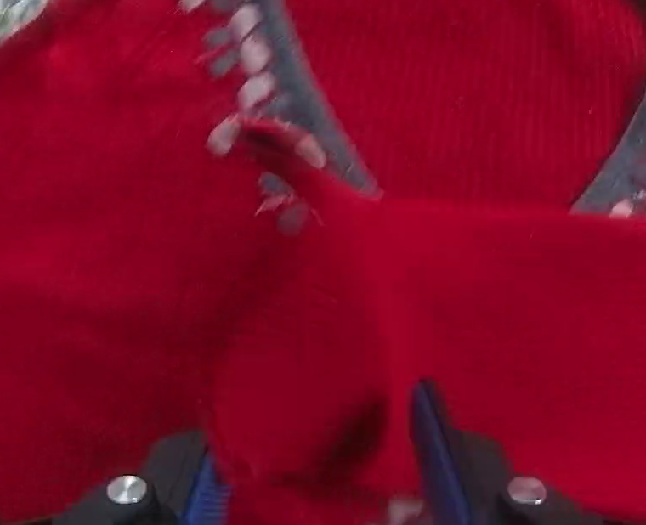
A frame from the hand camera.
Prompt: Which lies at the greater depth: pixel [208, 235] or pixel [536, 439]?
Response: pixel [208, 235]

Prompt: Is it pixel [465, 0] or pixel [615, 210] that's closer to the camera?
Response: pixel [615, 210]

Prompt: How far away from the viewer does pixel [28, 357] sit?
Response: roughly 171 mm

